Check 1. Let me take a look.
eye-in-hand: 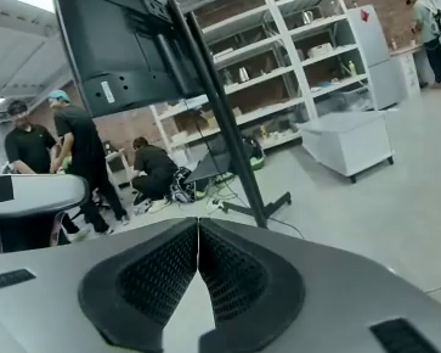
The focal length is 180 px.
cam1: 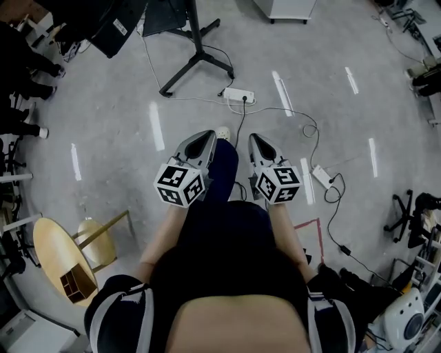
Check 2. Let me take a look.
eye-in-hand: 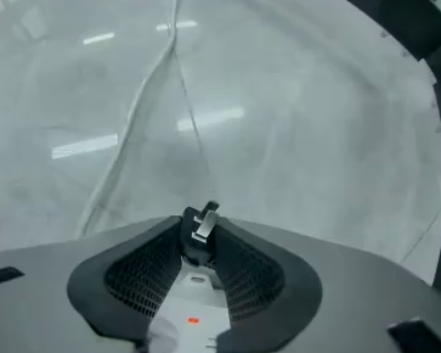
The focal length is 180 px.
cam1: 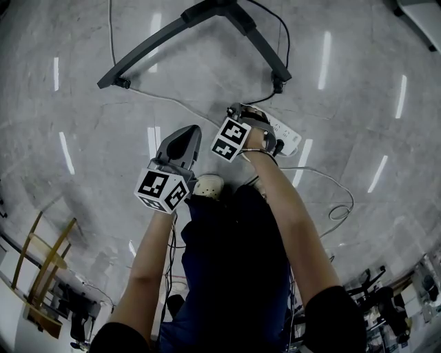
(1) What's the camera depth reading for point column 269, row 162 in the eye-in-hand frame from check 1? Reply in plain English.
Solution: Somewhere near 232 cm.
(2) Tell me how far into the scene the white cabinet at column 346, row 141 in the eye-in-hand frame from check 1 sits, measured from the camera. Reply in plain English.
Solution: Close to 124 cm.
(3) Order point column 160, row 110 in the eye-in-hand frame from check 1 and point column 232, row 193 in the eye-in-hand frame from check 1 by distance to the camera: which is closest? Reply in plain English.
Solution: Should be point column 232, row 193 in the eye-in-hand frame from check 1.
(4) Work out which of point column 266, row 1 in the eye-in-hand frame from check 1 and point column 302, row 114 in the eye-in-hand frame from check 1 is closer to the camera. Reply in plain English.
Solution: Point column 266, row 1 in the eye-in-hand frame from check 1 is closest.
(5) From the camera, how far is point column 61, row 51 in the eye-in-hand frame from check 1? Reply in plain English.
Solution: Estimated at 198 cm.
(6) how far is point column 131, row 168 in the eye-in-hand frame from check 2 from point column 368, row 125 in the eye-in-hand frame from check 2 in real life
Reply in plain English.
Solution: I'd say 26 cm.
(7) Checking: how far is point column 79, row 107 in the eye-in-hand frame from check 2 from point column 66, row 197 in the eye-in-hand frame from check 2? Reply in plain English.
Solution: Roughly 9 cm in a straight line.
